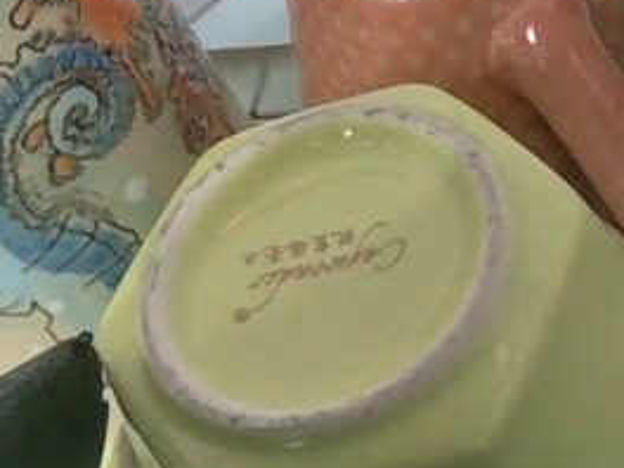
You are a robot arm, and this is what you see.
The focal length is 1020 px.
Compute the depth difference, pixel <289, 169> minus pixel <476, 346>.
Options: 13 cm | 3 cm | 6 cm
3 cm
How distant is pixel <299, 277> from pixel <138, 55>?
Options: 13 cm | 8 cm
8 cm
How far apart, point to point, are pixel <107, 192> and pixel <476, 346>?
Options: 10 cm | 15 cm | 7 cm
10 cm
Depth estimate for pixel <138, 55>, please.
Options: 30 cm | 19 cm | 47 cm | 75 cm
19 cm
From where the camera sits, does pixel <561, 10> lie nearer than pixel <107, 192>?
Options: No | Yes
Yes
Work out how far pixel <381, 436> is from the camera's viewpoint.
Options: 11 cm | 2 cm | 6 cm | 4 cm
11 cm
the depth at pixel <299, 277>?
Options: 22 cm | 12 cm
12 cm
